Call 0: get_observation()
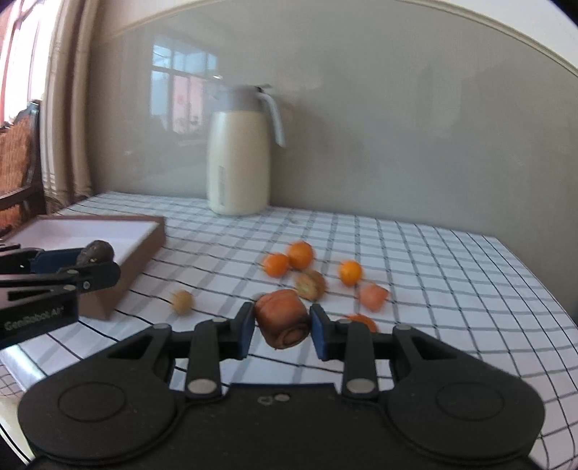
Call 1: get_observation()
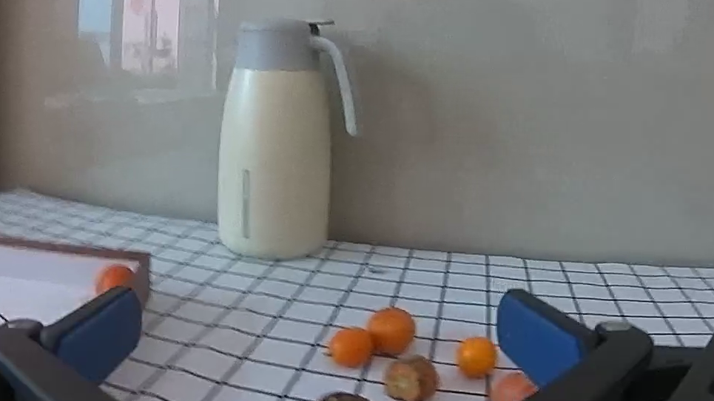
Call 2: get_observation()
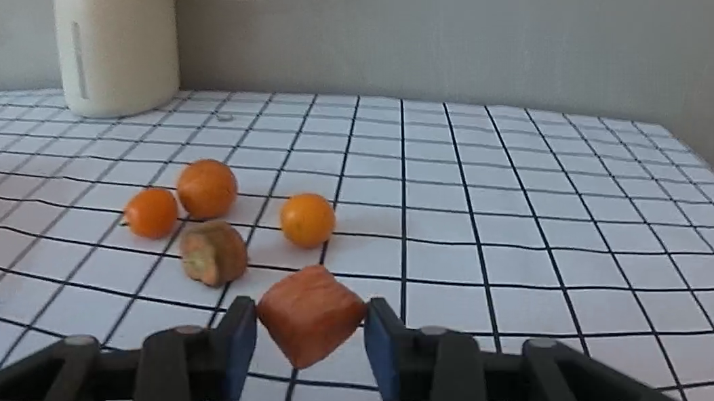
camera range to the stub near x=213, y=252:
10.3 inches
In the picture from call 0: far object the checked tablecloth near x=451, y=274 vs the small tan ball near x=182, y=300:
the checked tablecloth
